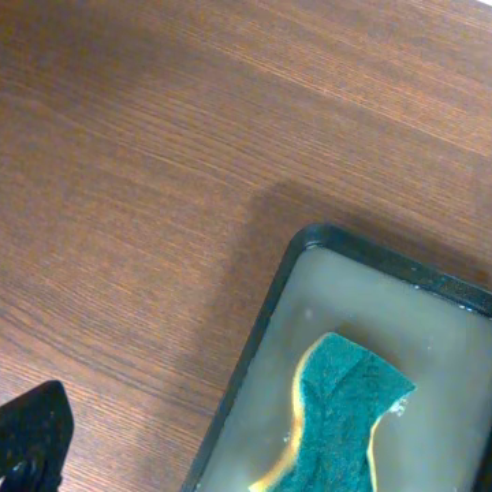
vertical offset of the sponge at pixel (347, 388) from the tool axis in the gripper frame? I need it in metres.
down 0.134
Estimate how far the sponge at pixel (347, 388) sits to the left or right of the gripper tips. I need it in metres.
right 0.036
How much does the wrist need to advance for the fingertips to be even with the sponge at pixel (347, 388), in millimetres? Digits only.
144
